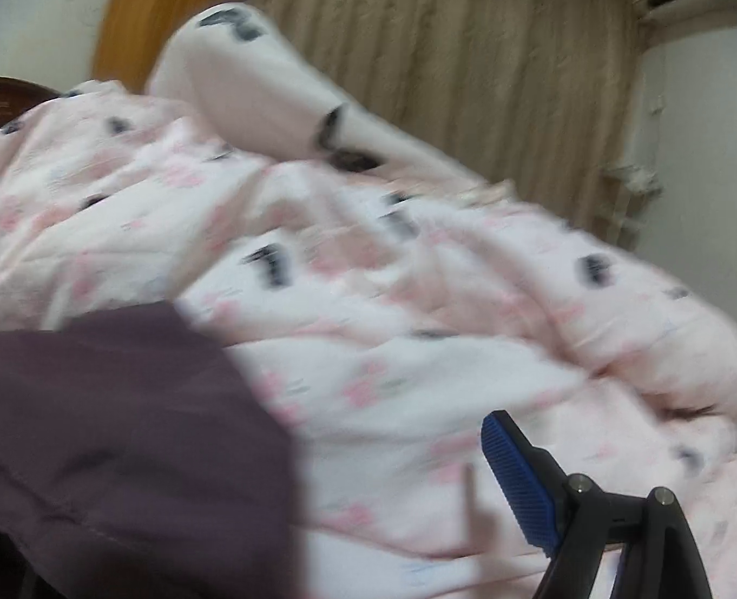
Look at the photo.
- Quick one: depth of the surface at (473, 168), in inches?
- 62.1 inches.
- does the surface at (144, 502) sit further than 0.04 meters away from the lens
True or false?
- True.
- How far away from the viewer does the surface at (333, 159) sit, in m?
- 0.438 meters.
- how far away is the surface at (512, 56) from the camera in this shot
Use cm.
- 127.6 centimeters.
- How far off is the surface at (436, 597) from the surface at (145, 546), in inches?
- 3.7 inches.
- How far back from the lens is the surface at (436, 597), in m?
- 0.078 meters.
